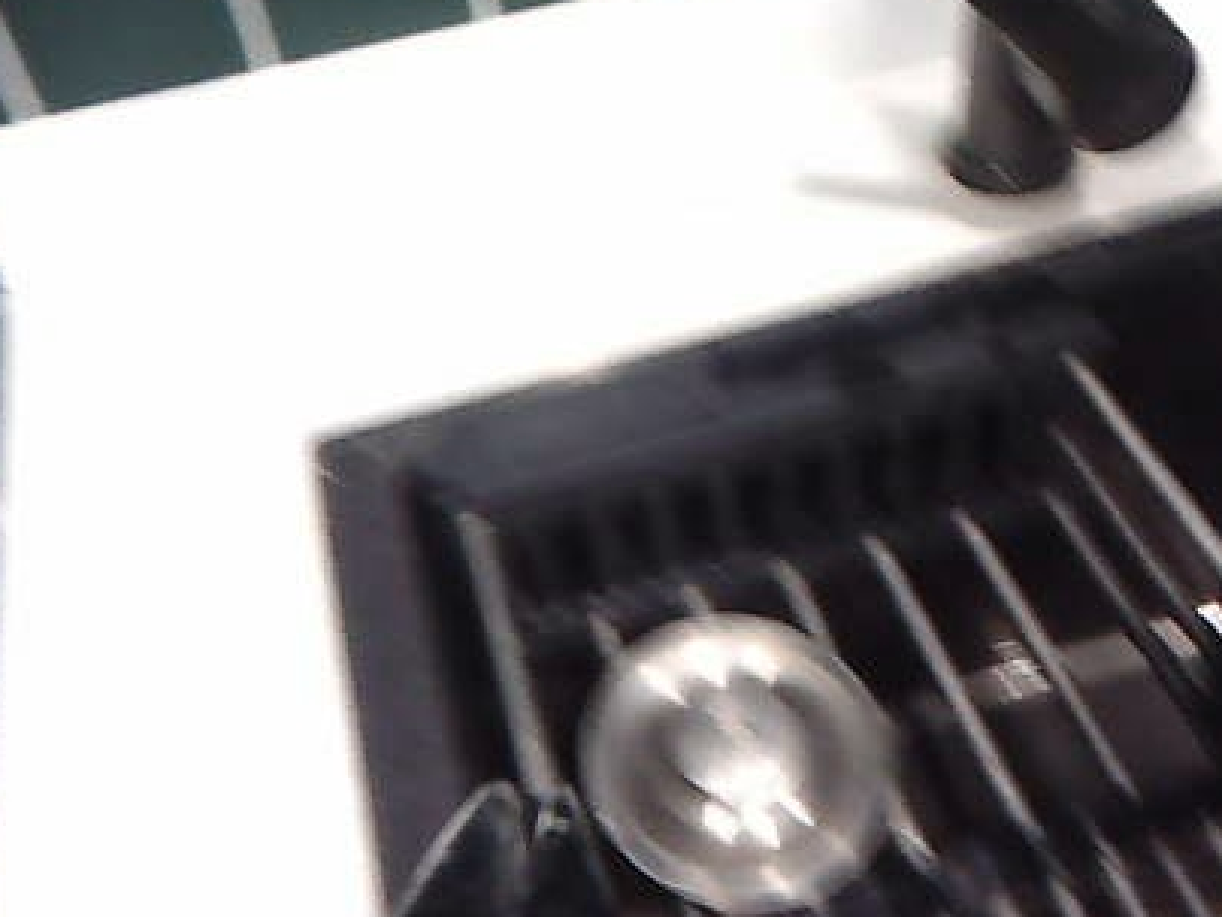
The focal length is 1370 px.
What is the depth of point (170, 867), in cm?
31.9
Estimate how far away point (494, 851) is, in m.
0.089
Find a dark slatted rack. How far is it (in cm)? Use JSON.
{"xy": [1096, 891], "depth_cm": 37.0}
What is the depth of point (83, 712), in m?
0.351
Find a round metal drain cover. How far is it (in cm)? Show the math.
Location: (733, 746)
Edges: (605, 674), (872, 852)
Apparent span = sqrt((872 - 605)**2 + (852 - 674)**2) = 321 px
Actual span ~ 9.1 cm
Distance from the camera = focal length * actual span / apparent span = 1370 * 9.1 / 321 = 38.8 cm
